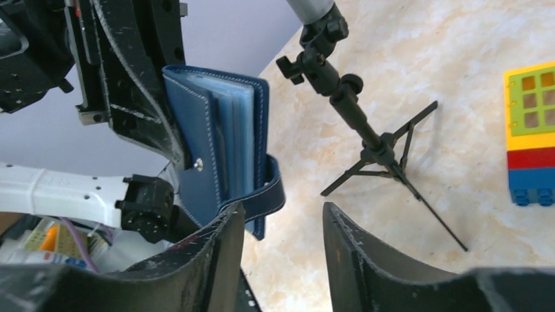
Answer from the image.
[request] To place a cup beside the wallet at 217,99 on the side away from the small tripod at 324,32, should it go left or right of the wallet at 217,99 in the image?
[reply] left
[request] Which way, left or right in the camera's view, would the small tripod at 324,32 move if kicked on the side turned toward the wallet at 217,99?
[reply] right
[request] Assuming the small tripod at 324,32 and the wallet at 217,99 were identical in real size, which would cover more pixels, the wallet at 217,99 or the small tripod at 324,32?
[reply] the wallet
